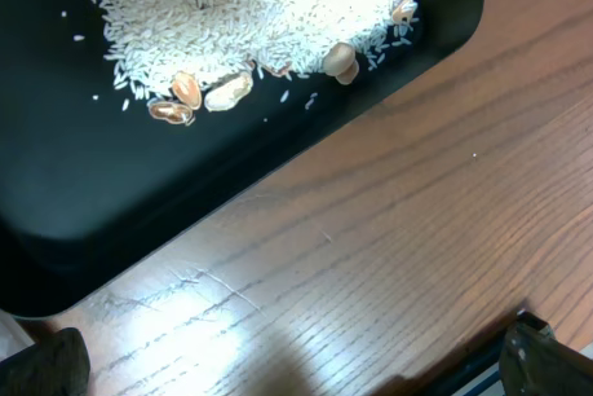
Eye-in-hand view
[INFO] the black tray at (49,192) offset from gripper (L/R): 122 millimetres to the left.
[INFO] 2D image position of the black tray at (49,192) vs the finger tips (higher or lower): Higher.
